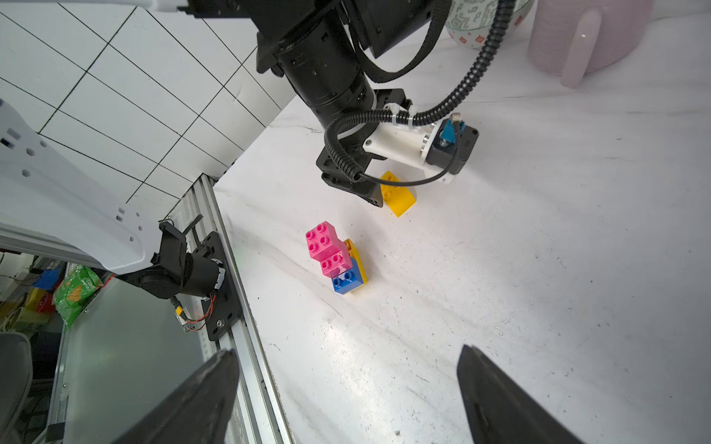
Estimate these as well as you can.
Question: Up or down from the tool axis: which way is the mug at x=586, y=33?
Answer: up

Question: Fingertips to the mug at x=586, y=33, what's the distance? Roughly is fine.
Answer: 34 cm

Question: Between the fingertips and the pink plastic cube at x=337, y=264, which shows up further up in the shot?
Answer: the pink plastic cube at x=337, y=264

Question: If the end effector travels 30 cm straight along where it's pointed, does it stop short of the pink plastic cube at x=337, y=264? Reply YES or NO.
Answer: NO

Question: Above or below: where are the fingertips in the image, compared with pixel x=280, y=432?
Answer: above

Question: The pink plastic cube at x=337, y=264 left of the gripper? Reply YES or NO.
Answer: YES

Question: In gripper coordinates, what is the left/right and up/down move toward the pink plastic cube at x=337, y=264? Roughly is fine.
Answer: 1 cm to the left, then 8 cm down

